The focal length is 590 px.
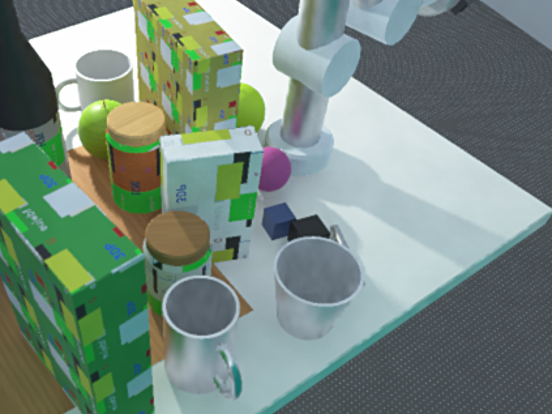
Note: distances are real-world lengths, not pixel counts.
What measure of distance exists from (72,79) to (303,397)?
44.37 inches

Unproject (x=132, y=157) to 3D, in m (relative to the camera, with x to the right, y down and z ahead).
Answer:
(-0.162, -0.056, 0.659)

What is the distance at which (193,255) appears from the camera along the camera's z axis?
1.831ft

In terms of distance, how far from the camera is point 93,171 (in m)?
0.775

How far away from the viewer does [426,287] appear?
0.705m

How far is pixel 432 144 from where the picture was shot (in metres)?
0.896

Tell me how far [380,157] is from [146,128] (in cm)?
35.3

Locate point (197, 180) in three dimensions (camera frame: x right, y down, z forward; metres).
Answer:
(-0.078, -0.026, 0.589)

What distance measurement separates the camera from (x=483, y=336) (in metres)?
1.841

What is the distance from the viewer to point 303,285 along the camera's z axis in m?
0.664

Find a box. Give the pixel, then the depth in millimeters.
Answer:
(68, 282), 354 millimeters

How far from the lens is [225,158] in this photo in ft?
1.902

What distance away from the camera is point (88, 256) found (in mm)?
371

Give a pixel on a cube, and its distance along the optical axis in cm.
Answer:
(277, 221), 71.1 cm

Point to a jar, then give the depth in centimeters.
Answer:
(175, 252), 55.5 centimeters
